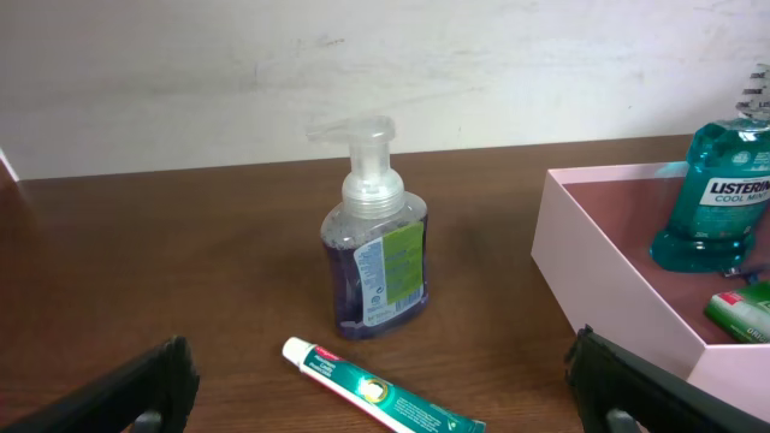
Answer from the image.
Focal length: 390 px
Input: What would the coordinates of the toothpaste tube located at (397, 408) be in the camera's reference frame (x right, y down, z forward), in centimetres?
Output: (0.7, 11.8, 24.1)
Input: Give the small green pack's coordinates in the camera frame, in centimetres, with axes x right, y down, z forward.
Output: (25.5, 6.5, 27.9)
